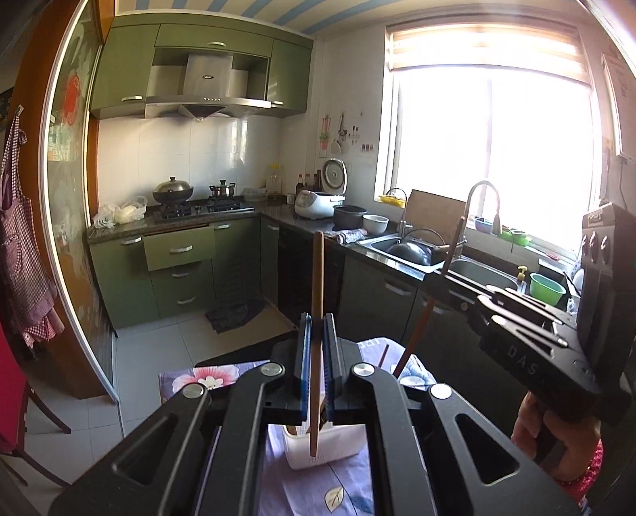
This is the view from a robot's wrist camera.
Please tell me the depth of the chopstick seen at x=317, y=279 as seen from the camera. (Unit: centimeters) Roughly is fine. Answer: ~12 centimeters
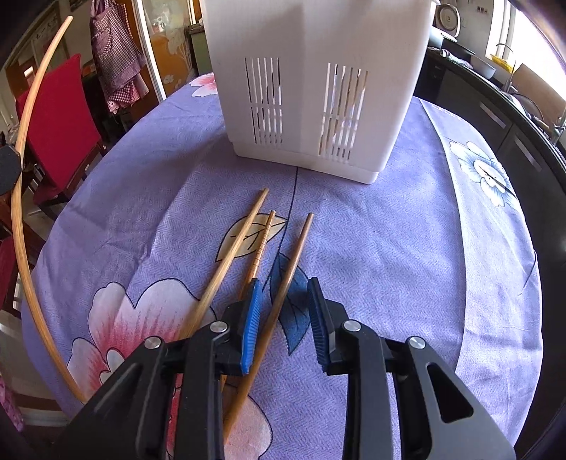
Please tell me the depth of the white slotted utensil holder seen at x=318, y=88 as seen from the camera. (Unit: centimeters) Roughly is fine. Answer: ~11 centimeters
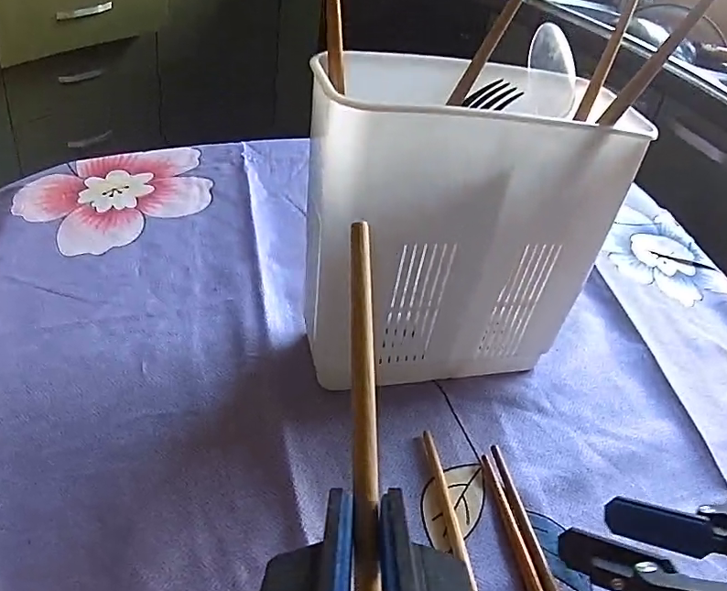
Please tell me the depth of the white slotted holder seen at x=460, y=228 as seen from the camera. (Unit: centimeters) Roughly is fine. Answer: ~23 centimeters
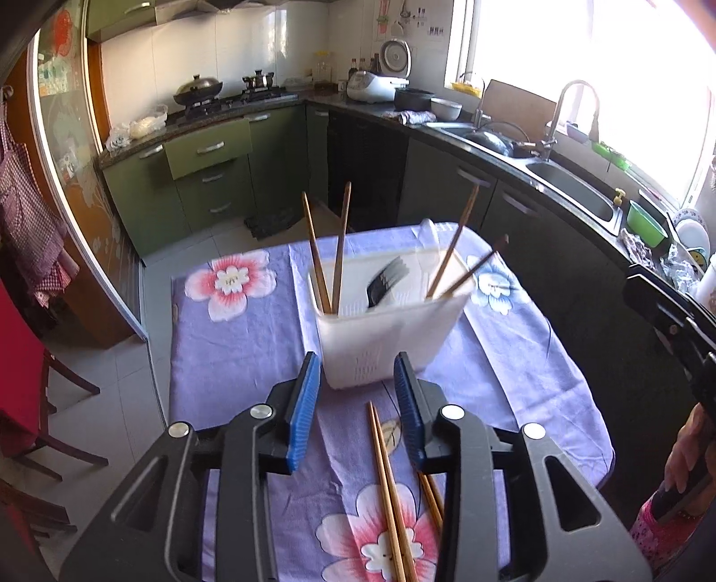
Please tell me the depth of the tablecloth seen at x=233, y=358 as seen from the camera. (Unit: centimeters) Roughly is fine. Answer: ~34 centimeters
